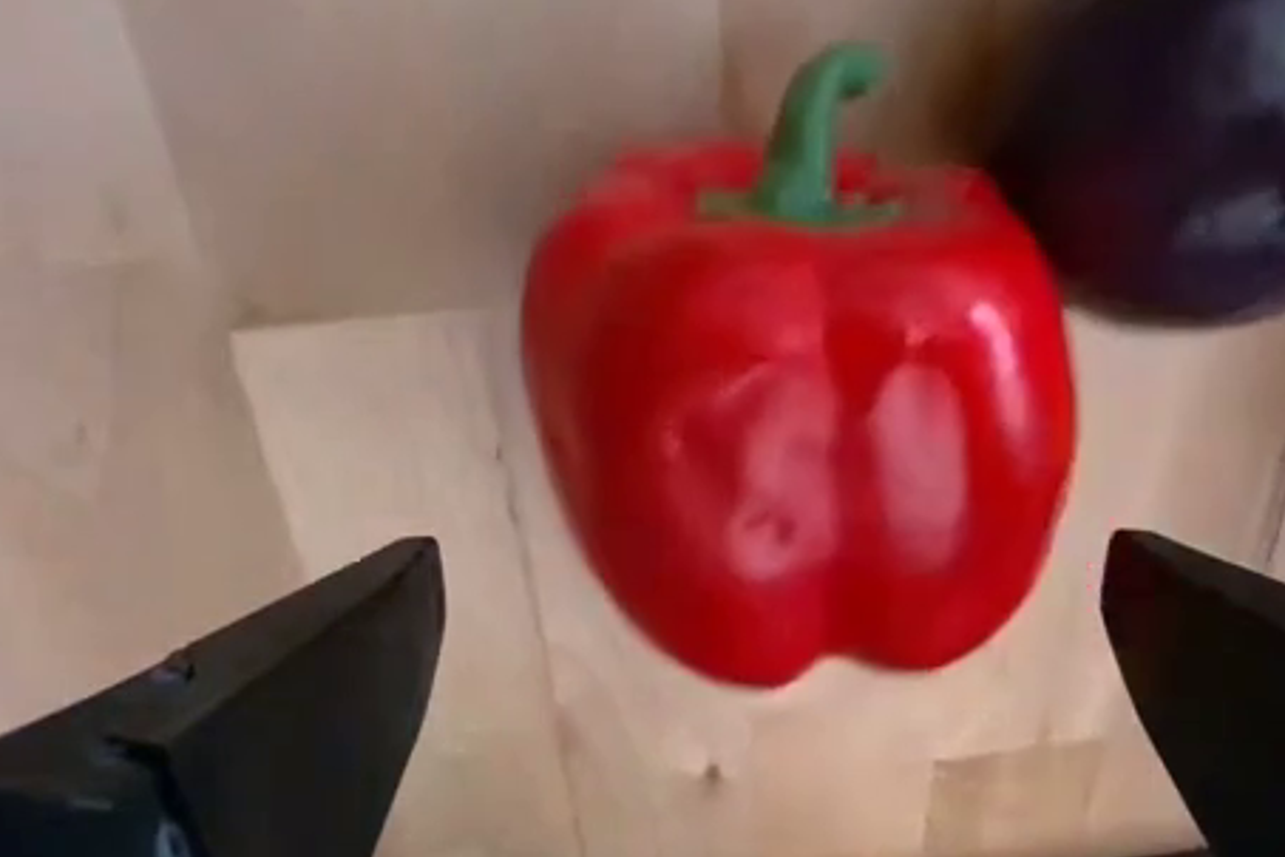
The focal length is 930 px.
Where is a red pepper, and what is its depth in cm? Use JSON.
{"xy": [792, 410], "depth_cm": 10.9}
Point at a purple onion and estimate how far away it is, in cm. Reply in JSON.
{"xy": [1246, 97], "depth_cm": 12.1}
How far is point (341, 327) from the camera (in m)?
0.17
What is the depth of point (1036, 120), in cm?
14.0
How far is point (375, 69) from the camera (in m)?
0.15
